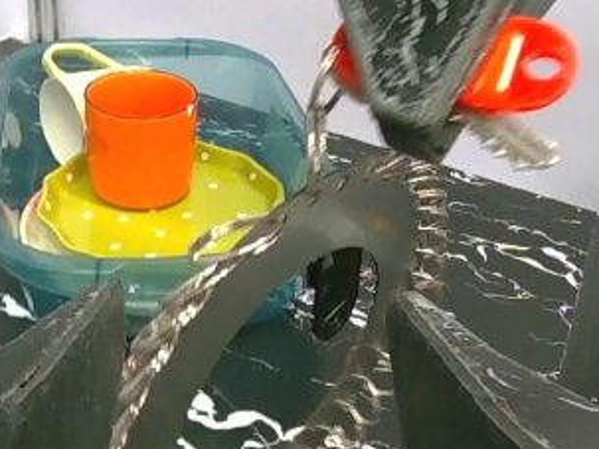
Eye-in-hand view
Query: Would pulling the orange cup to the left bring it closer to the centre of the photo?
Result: No
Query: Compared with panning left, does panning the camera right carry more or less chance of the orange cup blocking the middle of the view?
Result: Less
